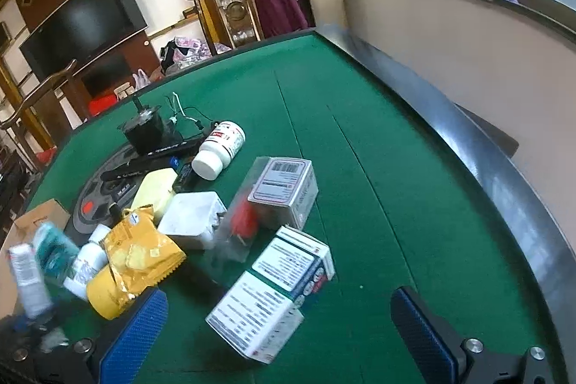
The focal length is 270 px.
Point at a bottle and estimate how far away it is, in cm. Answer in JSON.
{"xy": [225, 140], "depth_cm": 25.2}
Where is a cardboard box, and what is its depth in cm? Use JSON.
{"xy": [259, 315], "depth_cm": 12.9}
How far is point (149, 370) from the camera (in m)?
0.16
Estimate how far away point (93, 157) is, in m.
0.43
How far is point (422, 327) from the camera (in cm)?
7.8
